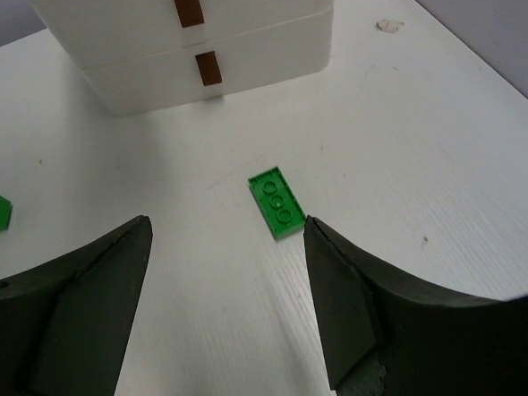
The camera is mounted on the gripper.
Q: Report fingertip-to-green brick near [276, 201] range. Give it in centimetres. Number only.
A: 17.9
